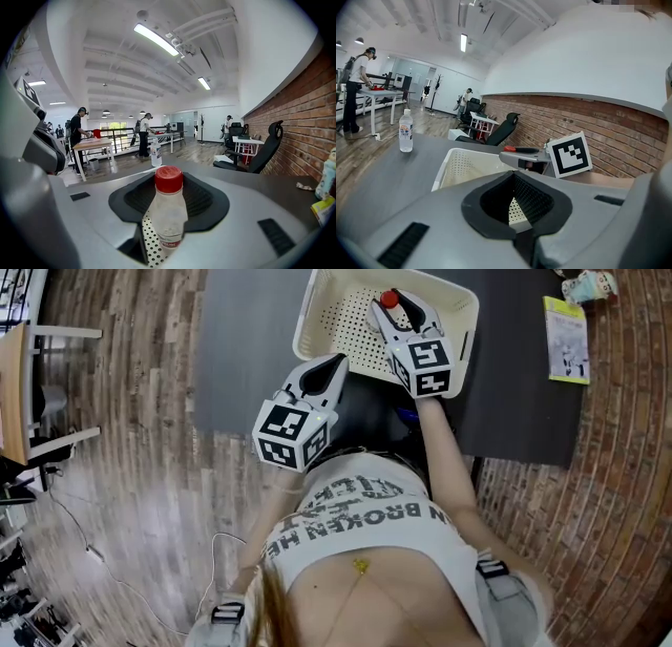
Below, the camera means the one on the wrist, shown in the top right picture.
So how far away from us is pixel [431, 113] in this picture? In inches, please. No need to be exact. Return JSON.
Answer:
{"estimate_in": 132}
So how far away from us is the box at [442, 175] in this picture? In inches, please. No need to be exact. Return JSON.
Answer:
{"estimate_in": 7}
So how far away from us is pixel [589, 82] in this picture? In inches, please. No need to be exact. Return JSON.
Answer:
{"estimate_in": 19}
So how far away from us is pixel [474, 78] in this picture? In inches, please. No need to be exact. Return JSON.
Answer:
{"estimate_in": 159}
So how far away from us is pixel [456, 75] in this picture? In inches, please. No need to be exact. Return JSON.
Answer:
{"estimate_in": 144}
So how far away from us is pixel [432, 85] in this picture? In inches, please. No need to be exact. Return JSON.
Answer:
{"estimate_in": 134}
